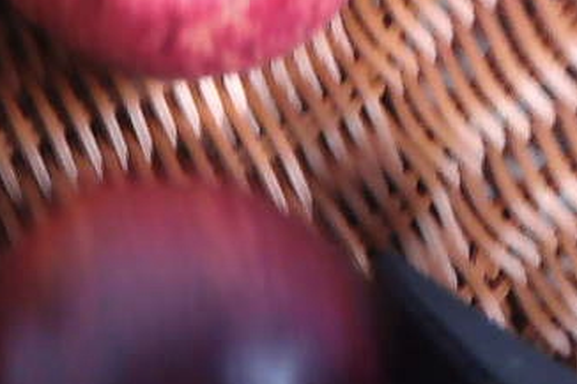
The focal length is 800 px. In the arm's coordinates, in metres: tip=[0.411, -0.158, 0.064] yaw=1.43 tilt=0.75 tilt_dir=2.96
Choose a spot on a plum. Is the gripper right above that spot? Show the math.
Plum: at (174, 353)
Where the gripper would land: (184, 279)
Error right in the picture: about -0.003 m
Error up in the picture: about -0.014 m
Picture right, in the arm's axes = (cos(yaw), sin(yaw)) = (cos(1.43), sin(1.43)) = (0.140, 0.990)
Picture up, in the arm's axes = (-sin(yaw), cos(yaw)) = (-0.990, 0.140)
Move = error right * picture right + error up * picture up = -0.003 * (0.140, 0.990) + (-0.014) * (-0.990, 0.140) = (0.013, -0.005) m
Goal = tip + move = (0.411, -0.158) + (0.013, -0.005) = (0.424, -0.163) m
Distance to move = sqrt(0.013^2 + (-0.005)^2) = 0.014 m
Lined up (within 0.02 m)? 0.014 < 0.02, so yes
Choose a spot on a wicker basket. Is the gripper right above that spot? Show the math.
Wicker basket: at (519, 68)
Where the gripper would land: (184, 279)
Error right in the picture: about 0.057 m
Error up in the picture: about 0.034 m
Picture right, in the arm's axes = (cos(yaw), sin(yaw)) = (cos(1.43), sin(1.43)) = (0.140, 0.990)
Picture up, in the arm's axes = (-sin(yaw), cos(yaw)) = (-0.990, 0.140)
Move = error right * picture right + error up * picture up = 0.057 * (0.140, 0.990) + 0.034 * (-0.990, 0.140) = (-0.026, 0.061) m
Goal = tip + move = (0.411, -0.158) + (-0.026, 0.061) = (0.385, -0.097) m
Distance to move = sqrt((-0.026)^2 + 0.061^2) = 0.066 m
Lined up (within 0.02 m)? 0.066 >= 0.02, so no
